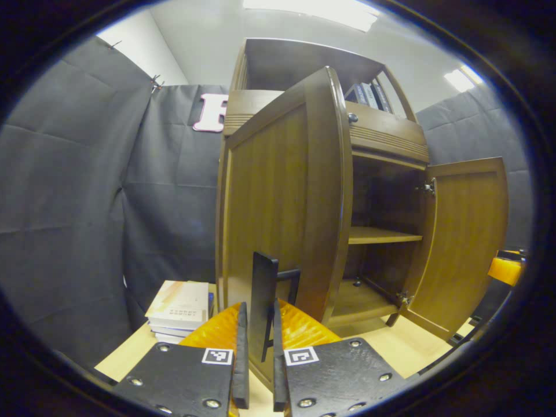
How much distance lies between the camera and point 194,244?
911 millimetres

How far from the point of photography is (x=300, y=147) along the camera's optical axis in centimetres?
17.8

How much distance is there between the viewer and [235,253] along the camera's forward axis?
323 millimetres

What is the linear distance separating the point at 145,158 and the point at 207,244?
65.8 cm

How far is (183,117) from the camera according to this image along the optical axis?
921 millimetres

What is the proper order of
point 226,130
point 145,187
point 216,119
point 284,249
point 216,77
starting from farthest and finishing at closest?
point 216,77 > point 216,119 > point 145,187 > point 226,130 > point 284,249

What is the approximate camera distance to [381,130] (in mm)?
418

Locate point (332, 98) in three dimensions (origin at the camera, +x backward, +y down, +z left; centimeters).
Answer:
(-13.1, -10.9, -5.2)

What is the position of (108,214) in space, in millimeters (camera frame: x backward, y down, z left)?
(-597, 29, 790)

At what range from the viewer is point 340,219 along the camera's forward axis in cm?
13.1

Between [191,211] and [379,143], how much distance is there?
35.61 inches

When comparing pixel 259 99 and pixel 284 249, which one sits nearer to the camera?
pixel 284 249

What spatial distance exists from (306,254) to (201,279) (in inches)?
39.18

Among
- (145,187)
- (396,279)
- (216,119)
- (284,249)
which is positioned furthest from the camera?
(216,119)

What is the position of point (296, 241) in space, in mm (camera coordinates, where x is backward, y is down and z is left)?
(-174, 36, -18)

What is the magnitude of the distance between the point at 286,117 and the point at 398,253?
636 mm

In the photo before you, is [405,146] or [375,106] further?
[375,106]

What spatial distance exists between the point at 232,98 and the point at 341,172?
41.3 centimetres

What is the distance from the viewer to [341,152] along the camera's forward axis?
0.129 metres

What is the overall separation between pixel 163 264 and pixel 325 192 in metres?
1.039

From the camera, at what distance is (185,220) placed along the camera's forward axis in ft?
2.925

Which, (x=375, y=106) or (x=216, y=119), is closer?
(x=375, y=106)

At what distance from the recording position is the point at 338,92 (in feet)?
0.429
